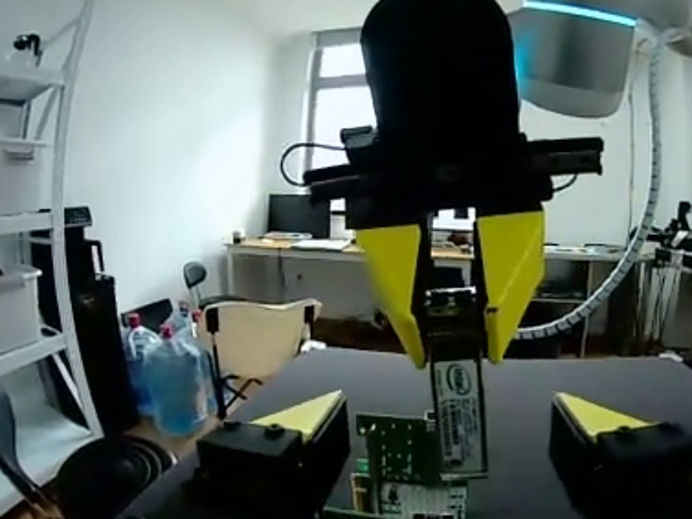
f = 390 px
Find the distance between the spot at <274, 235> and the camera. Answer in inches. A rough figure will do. 128
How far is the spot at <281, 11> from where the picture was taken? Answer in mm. 2673
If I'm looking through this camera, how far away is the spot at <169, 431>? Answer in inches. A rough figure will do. 63
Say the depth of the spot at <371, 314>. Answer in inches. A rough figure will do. 124
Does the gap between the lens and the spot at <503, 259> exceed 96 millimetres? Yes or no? yes
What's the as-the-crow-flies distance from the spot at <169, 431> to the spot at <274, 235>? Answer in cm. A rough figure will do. 195
